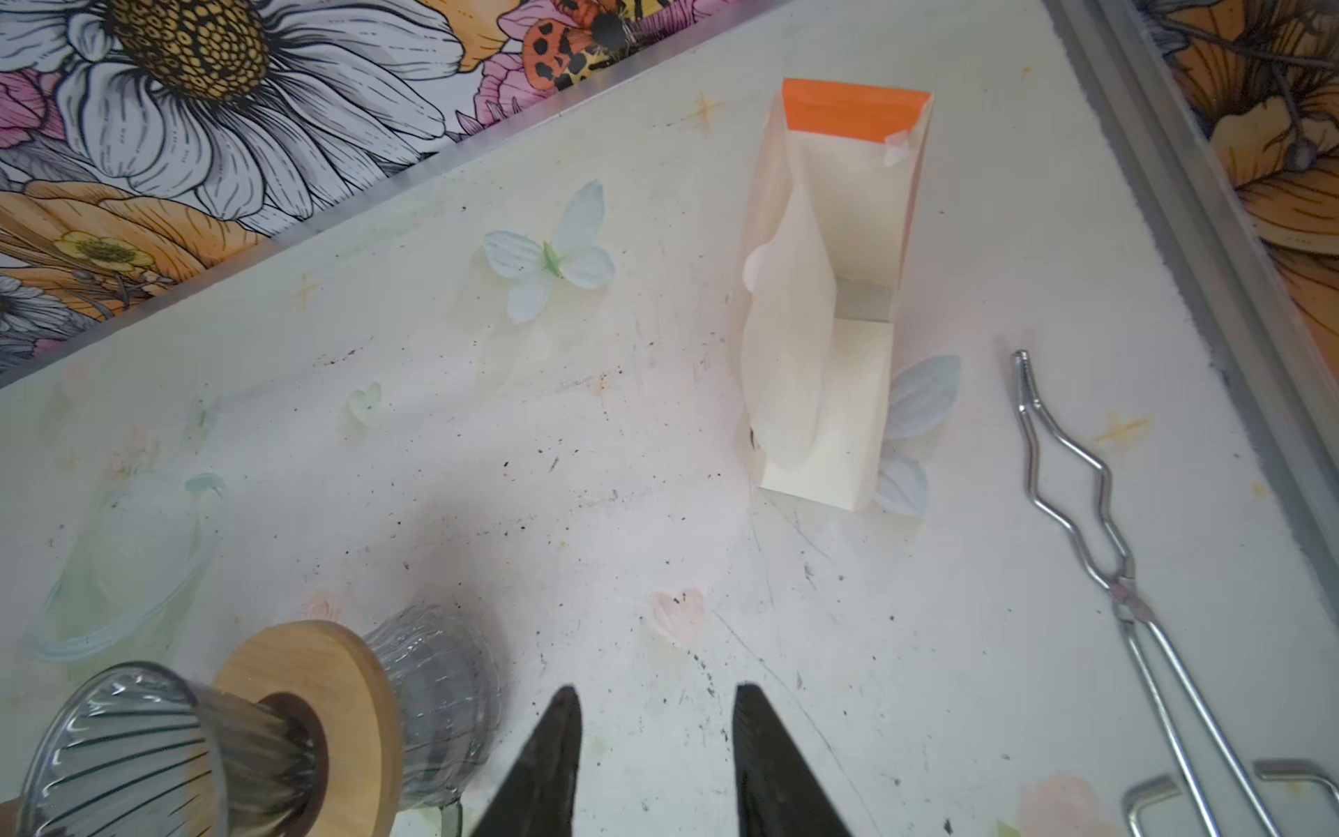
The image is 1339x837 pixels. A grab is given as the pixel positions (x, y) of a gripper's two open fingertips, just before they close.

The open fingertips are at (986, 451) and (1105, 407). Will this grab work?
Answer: No

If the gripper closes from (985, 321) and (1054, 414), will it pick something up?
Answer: No

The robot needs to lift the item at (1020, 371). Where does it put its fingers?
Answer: [[960, 383], [1079, 348]]

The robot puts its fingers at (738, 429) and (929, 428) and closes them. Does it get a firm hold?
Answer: No

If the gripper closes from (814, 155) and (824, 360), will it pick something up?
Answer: No

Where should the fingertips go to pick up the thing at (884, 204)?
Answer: [[715, 259], [937, 246]]

